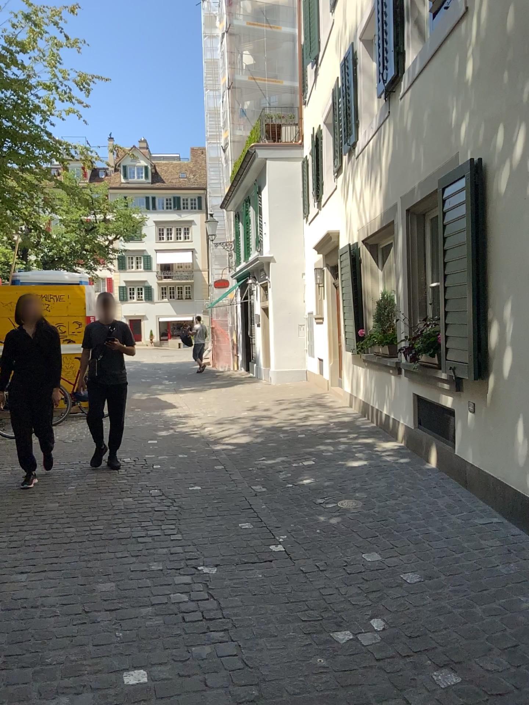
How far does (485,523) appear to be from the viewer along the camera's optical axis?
3.76 metres

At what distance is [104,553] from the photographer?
353 centimetres

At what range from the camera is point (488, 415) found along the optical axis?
13.8 ft

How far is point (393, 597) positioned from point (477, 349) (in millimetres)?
1986

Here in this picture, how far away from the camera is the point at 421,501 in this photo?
4293mm

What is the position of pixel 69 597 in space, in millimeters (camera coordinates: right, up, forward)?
(-983, -1236, 2934)

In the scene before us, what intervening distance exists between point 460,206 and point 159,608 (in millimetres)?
3281

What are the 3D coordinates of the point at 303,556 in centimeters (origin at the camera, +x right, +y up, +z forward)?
(22, -122, 347)

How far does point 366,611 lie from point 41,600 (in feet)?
5.23

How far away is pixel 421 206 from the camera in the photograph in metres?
4.99

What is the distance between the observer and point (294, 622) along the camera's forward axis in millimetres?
2689

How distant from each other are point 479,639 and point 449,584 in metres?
0.51

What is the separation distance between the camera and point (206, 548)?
3629mm

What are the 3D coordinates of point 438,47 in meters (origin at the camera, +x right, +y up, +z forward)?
(1.40, 2.46, 4.76)

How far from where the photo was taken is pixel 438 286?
4680 mm

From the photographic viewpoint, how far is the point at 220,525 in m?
4.04

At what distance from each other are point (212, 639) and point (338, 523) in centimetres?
163
